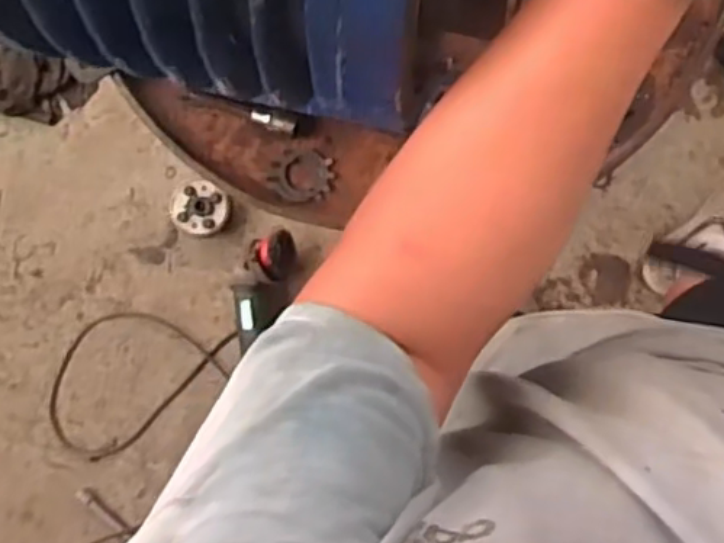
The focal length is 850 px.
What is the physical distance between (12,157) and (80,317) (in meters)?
0.326

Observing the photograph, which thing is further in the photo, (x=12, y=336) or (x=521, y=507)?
(x=12, y=336)

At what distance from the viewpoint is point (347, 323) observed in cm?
40.3

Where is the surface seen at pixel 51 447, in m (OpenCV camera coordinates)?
(-0.584, 0.330, 1.760)

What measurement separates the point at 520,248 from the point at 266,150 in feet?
1.220

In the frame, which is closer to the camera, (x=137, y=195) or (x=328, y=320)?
(x=328, y=320)

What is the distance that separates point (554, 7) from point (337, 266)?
0.160 meters

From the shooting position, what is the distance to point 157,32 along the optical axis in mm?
438

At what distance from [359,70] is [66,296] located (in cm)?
141.6

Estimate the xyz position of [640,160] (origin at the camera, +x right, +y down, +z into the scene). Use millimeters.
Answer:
(513, -203, 1504)

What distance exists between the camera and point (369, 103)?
433 mm

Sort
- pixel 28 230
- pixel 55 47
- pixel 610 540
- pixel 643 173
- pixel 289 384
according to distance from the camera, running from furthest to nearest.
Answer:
pixel 28 230, pixel 643 173, pixel 55 47, pixel 289 384, pixel 610 540

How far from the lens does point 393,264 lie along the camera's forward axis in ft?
1.327

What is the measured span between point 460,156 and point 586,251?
48.25 inches

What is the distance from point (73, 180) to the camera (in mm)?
1667

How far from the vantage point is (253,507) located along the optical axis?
32.6 cm

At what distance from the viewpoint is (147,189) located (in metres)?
1.631

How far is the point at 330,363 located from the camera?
38.2 cm

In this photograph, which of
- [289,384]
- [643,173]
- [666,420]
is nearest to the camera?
[289,384]

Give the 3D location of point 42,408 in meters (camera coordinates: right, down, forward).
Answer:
(-0.592, 0.251, 1.728)

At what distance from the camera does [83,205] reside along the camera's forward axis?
66.35 inches

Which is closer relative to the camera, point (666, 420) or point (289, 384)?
point (289, 384)

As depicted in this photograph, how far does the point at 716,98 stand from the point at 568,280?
1.438 feet
